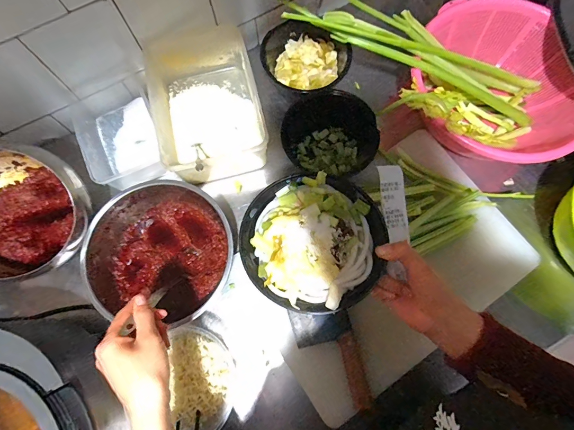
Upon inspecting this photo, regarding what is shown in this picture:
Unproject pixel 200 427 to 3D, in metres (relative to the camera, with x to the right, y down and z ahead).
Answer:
(-0.134, 0.328, 0.497)

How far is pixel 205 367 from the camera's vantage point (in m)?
0.51

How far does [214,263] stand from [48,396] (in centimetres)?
28.0

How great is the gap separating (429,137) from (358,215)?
1.173 ft

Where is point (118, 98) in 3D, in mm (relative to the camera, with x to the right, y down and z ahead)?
(-358, -246, 683)

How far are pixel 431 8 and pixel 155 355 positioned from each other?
891 mm

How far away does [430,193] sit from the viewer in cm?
59.7

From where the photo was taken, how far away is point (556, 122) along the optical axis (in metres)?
0.64

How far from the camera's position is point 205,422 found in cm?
50.3

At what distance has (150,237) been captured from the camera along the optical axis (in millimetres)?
596

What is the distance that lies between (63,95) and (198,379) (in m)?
0.57

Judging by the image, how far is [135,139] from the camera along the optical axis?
0.67 meters

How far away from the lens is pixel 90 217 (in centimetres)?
54.3

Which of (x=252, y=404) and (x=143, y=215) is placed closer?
(x=252, y=404)

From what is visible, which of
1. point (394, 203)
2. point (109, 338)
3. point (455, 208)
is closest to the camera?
point (109, 338)

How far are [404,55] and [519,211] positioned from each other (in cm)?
36.7

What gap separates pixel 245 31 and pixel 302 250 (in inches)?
21.34

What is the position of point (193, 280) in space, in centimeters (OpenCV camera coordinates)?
(-16.3, 11.4, 56.1)

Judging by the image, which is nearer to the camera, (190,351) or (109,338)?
(109,338)

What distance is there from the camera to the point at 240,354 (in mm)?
572

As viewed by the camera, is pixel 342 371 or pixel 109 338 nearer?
pixel 109 338

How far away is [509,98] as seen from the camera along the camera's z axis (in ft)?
2.13

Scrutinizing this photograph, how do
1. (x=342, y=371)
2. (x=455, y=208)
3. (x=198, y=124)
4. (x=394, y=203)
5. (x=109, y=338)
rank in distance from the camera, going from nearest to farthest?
(x=109, y=338) < (x=394, y=203) < (x=342, y=371) < (x=455, y=208) < (x=198, y=124)
